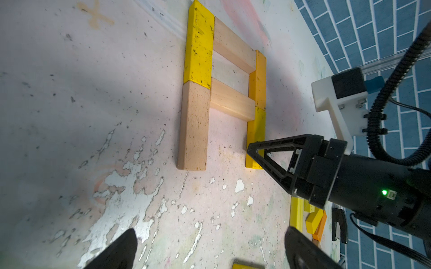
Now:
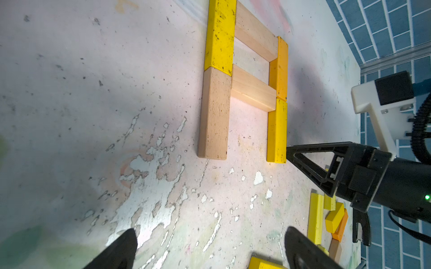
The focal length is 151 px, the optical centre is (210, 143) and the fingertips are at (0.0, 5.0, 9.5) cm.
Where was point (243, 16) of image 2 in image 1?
[222, 31]
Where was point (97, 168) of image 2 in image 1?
[68, 186]
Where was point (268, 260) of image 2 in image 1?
[250, 265]
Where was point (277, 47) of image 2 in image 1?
[255, 60]
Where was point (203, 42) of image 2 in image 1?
[182, 56]
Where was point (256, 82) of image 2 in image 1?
[235, 94]
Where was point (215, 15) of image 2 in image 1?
[193, 31]
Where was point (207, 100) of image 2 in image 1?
[185, 114]
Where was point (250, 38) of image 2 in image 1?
[228, 52]
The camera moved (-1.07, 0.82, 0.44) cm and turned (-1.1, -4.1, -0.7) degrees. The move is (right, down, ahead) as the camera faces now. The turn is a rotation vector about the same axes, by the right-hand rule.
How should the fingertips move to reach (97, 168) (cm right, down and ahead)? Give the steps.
In image 1: (68, 186)
Lens distortion: small, but non-square pixels can throw off triangulation
Depth ≈ 10.9 cm
Right of the camera ≈ -8.2 cm
Down from the camera ≈ 1.6 cm
Offset = (right, down, depth) - fingertips = (-8.2, 1.6, 10.9) - (0.0, 5.0, 9.5) = (-8.2, -3.4, 1.4) cm
Is that point where the fingertips would close? no
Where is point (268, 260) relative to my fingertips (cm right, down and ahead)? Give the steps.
In image 1: (250, 265)
Lens distortion: small
Without the rotation = (250, 265) rotated by (1.1, 4.1, 0.7) degrees = (260, 263)
Disparity in x = 260 - 268 = -8 px, too small to triangulate
Depth ≈ 22.1 cm
Right of the camera ≈ 8.4 cm
Down from the camera ≈ 15.9 cm
Offset = (right, down, depth) - fingertips = (8.4, 15.9, 22.1) - (0.0, 5.0, 9.5) = (8.4, 10.9, 12.6) cm
Is that point where the fingertips would close? no
